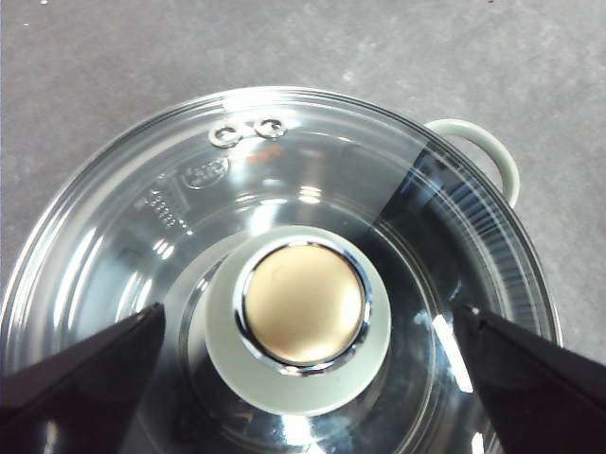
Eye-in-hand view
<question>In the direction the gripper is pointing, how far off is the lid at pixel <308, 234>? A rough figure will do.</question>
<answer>About 3 centimeters</answer>
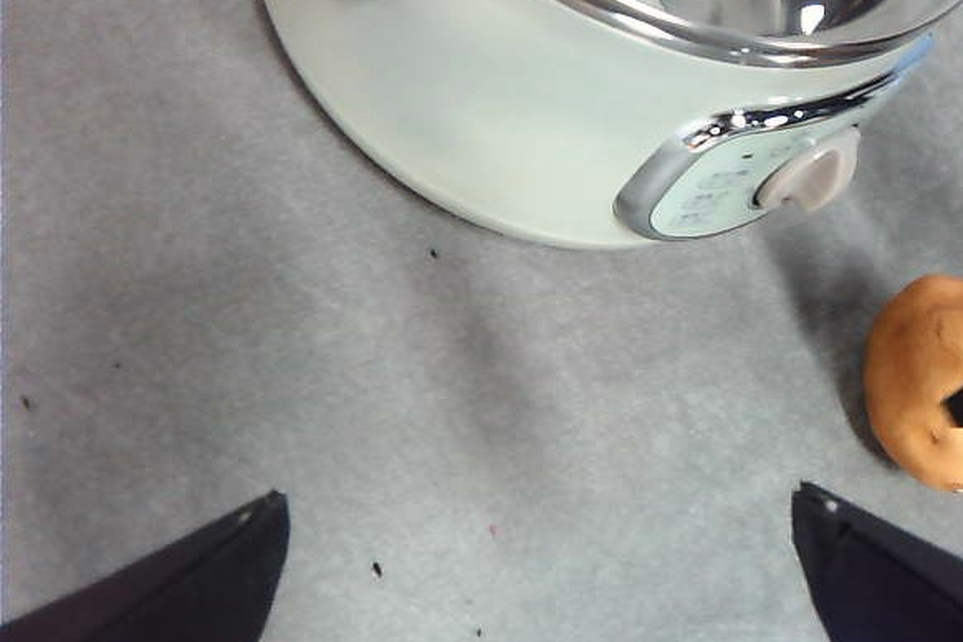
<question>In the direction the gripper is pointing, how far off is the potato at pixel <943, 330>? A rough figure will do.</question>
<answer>About 18 centimeters</answer>
